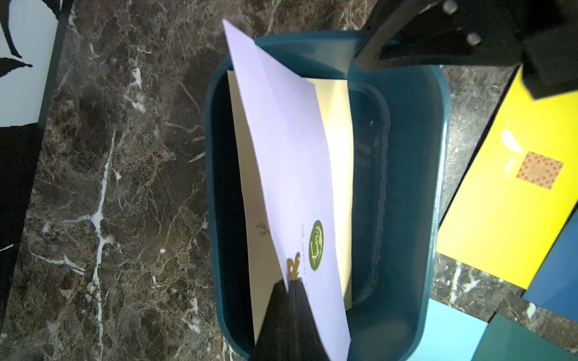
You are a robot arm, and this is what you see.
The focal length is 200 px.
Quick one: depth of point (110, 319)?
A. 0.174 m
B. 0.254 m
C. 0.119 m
B.
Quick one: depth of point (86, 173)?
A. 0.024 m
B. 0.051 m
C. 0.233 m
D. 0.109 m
C.
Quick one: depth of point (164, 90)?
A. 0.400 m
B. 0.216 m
B.
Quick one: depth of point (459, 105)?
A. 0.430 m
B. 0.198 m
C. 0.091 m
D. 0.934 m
B.
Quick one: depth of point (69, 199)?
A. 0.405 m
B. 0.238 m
B.
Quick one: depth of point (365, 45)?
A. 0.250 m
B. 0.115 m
B.
